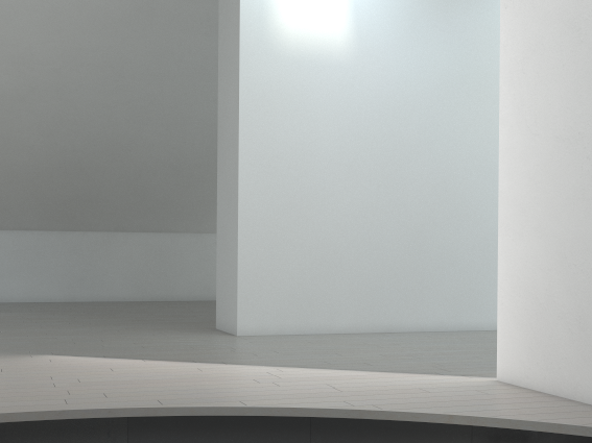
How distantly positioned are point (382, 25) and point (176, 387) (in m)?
4.28

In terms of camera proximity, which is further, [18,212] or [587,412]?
[18,212]

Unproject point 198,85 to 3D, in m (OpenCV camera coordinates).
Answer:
(-1.07, -1.49, 10.27)

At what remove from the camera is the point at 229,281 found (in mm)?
7558

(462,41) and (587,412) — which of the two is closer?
(587,412)

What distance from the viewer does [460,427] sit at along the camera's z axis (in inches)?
149

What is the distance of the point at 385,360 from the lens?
573 centimetres

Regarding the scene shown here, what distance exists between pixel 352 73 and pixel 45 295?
5891mm

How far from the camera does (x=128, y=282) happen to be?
39.7 feet

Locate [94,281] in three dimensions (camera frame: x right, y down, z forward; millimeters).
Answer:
(-2604, 784, 11961)

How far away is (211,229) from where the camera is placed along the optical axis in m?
12.4

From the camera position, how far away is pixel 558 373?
4.33m

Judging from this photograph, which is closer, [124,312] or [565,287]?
[565,287]

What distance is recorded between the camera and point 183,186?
11579 millimetres

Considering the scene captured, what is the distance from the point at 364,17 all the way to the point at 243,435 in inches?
183

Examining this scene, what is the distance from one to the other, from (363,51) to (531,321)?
3742 millimetres

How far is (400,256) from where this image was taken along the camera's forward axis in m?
7.76

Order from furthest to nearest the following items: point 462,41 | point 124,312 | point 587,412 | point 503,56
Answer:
point 124,312, point 462,41, point 503,56, point 587,412

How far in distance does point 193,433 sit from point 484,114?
4969mm

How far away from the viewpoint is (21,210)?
11379 mm

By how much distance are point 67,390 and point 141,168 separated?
22.9 ft

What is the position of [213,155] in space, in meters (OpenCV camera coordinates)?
(-1.00, -0.79, 11.23)

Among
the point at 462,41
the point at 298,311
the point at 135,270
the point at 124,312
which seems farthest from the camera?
the point at 135,270
